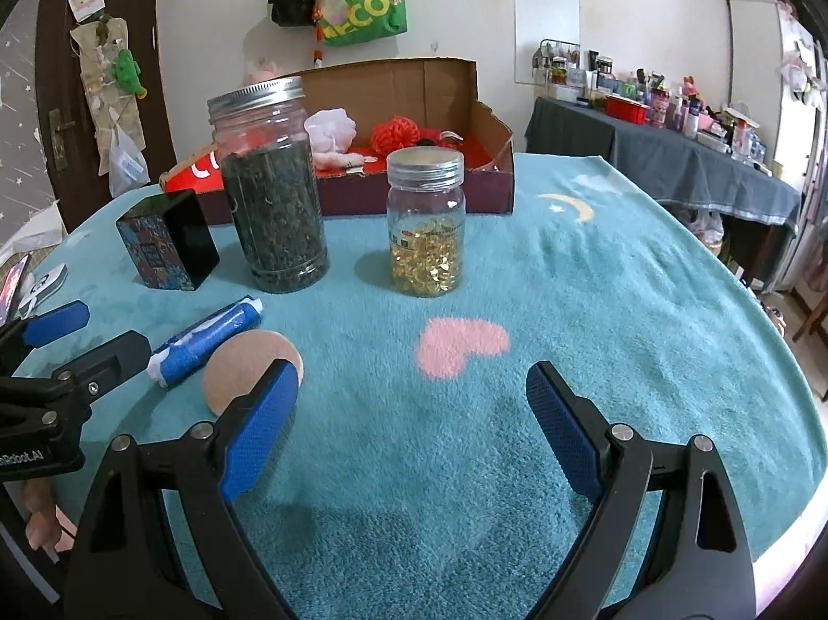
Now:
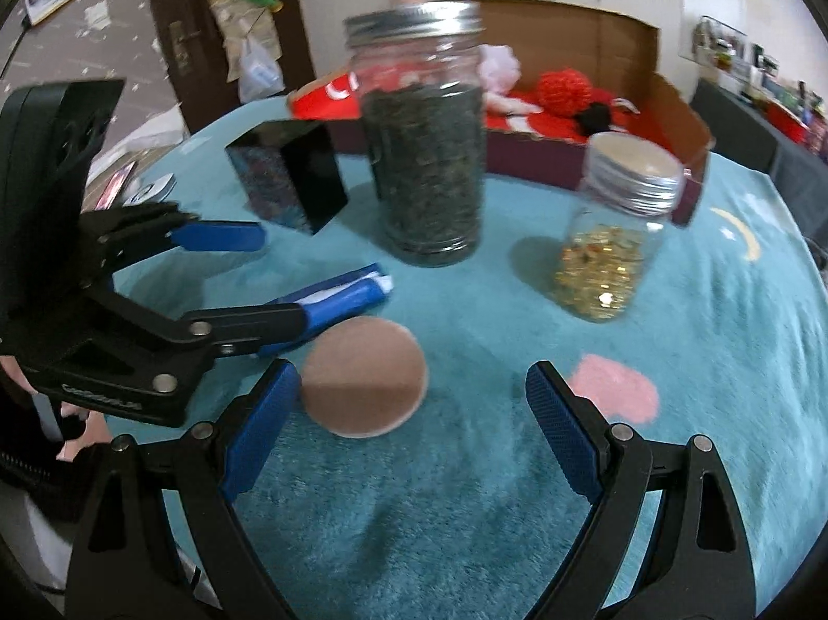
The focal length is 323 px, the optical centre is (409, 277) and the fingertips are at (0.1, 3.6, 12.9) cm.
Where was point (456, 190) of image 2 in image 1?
[298, 221]
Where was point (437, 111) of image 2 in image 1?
[276, 161]
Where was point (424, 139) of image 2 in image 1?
[268, 183]
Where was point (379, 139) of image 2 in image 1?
[236, 192]
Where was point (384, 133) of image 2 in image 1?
[239, 184]
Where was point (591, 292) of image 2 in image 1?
[420, 271]
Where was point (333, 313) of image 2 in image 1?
[219, 336]
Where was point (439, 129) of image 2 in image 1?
[278, 175]
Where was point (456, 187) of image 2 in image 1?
[297, 219]
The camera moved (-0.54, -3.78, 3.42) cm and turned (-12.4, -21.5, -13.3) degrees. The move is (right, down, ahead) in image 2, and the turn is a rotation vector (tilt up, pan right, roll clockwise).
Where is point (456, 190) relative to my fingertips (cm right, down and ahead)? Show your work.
Match in image 1: (298, 221)
Lens distortion: small
Corrected for the turn = (298, 221) rotated by (12.4, 21.5, 13.3) degrees = (444, 138)
Disparity in y = 138 − 190 = -52 px
Pixels from centre = 138 − 277 = -139 px
Depth = (focal length × move down − pixels from centre × move ahead) / disparity = (323 × (-3.78) − (-139) × 3.42) / (-52) = (-1220.94 − (-475.38)) / (-52) = -745.56 / (-52) = 14.3 cm
Right of the camera = (x − centre x) × depth / focal length = (456 − 409) × 14.3 / 323 = 2.1 cm
Down from the camera = (y − centre y) × depth / focal length = (190 − 277) × 14.3 / 323 = -3.9 cm
From the fingertips = (right, down, depth) − fingertips = (2.1, -3.9, 14.3) − (0.1, 3.6, 12.9) = (2.0, -7.5, 1.4) cm
Between the fingers? no
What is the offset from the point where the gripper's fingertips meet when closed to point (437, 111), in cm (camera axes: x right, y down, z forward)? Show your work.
Match in image 1: (276, 161)
Lens distortion: too large to triangulate
Depth by eye ≈ 11.2 cm
Right of the camera ≈ 1.1 cm
Down from the camera ≈ -6.4 cm
From the fingertips = (right, down, depth) − fingertips = (1.1, -6.4, 11.2) − (0.1, 3.6, 12.9) = (1.0, -10.0, -1.7) cm
Between the fingers? no
